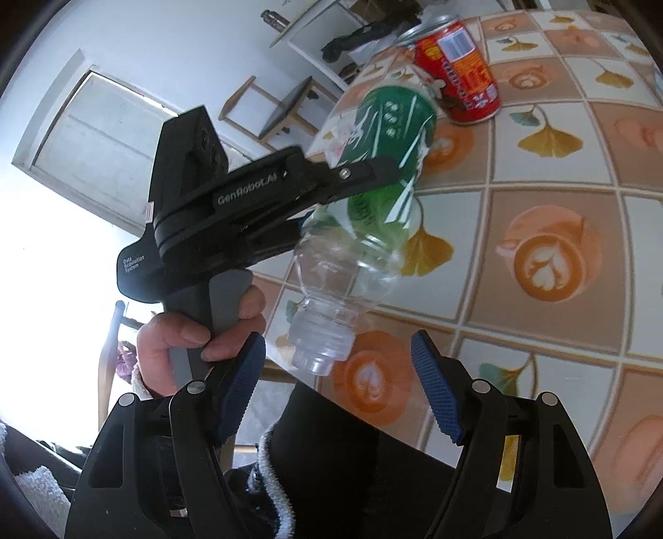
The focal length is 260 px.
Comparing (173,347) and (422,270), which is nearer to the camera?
(173,347)

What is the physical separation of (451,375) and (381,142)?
0.140 meters

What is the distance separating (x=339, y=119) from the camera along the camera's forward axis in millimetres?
364

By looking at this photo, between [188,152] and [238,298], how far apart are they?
0.291 ft

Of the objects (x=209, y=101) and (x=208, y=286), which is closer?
(x=208, y=286)

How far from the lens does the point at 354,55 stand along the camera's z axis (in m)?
0.903

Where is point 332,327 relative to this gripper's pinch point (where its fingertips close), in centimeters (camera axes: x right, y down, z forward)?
(-0.4, -0.7, 0.6)

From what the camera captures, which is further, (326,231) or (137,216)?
(137,216)

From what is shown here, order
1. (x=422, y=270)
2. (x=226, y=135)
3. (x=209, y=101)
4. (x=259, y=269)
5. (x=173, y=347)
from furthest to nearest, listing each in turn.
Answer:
(x=226, y=135) > (x=209, y=101) > (x=259, y=269) > (x=422, y=270) > (x=173, y=347)

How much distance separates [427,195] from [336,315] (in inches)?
4.74

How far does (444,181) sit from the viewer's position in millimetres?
177

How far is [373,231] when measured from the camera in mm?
133

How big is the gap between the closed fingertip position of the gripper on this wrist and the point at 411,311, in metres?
0.055

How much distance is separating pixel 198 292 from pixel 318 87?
1.486 metres

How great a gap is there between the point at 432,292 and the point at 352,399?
0.299ft

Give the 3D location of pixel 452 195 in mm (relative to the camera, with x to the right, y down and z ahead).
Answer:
(83, -56, 167)

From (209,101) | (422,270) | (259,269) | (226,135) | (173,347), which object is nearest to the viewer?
(173,347)

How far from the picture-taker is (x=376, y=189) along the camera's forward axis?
0.135 m

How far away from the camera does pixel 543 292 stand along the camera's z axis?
10.1 cm

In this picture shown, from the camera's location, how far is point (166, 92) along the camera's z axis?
3.374 feet

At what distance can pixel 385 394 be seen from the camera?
14.7cm

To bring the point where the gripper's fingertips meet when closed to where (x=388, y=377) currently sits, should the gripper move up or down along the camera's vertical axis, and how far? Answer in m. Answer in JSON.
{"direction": "down", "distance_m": 0.030}

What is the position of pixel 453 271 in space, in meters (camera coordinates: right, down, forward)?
(0.071, -0.001, 0.147)

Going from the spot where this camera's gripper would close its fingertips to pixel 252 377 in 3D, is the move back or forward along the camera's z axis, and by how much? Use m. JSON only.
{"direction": "back", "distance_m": 0.040}

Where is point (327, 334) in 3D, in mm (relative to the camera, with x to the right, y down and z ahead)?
(-6, 33, 135)

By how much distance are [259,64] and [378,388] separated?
74.39 inches

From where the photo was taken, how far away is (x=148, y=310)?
1.505 meters
